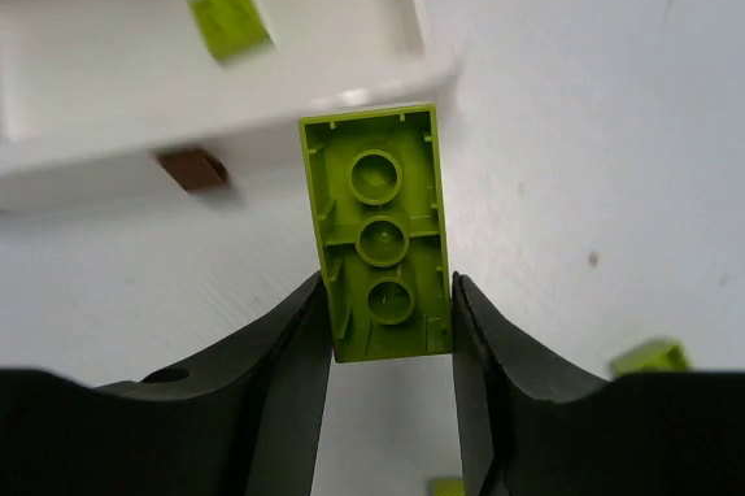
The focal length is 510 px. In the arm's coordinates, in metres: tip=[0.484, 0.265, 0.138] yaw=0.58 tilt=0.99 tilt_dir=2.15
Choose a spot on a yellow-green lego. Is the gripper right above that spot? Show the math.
Yellow-green lego: at (229, 20)
Spot straight below the gripper: (394, 285)
Error right in the picture ≈ -0.095 m
Error up in the picture ≈ 0.140 m
Picture right, in the arm's axes = (cos(yaw), sin(yaw)) = (cos(0.58), sin(0.58)) = (0.836, 0.548)
Picture up, in the arm's axes = (-sin(yaw), cos(yaw)) = (-0.548, 0.836)
Move = error right × picture right + error up × picture up = -0.095 × (0.836, 0.548) + 0.140 × (-0.548, 0.836) = (-0.156, 0.065) m
Goal = tip + move = (0.484, 0.265) + (-0.156, 0.065) = (0.328, 0.330) m
Distance to move = √((-0.156)² + 0.065²) = 0.169 m
Lined up (within 0.02 m)? 0.169 ≥ 0.02, so no
